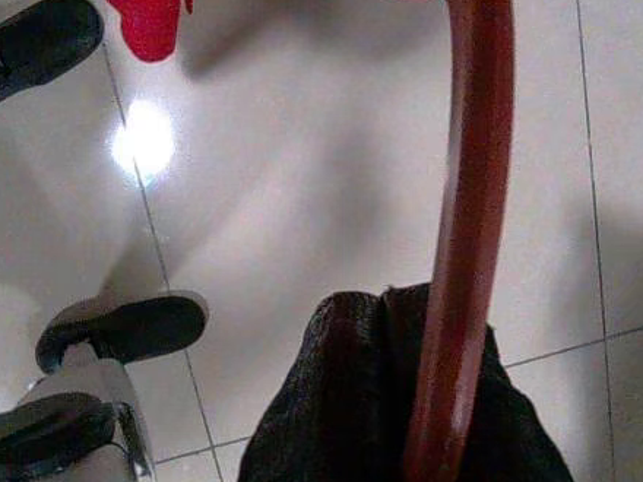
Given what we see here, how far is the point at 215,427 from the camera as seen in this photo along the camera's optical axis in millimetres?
686

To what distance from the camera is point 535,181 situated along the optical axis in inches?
28.56

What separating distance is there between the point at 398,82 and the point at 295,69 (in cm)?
11.5

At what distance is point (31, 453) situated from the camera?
12.71 inches

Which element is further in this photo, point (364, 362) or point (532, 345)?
point (532, 345)

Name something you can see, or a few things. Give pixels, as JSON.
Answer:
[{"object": "dark red plastic hanger", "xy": [466, 173]}]

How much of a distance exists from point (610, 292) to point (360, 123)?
420 mm

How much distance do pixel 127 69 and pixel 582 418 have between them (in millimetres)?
730

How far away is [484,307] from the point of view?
5.7 cm

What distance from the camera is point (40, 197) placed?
61.6 centimetres

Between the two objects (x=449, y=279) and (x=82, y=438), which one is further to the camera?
(x=82, y=438)

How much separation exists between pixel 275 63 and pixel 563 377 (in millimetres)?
553

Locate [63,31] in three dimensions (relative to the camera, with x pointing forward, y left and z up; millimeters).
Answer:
(583, 253, 206)

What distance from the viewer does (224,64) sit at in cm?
62.4

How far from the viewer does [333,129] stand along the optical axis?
0.65 m

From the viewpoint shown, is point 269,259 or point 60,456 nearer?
point 60,456

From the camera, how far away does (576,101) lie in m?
0.72

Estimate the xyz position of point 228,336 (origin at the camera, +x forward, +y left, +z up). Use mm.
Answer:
(670, 106, -109)
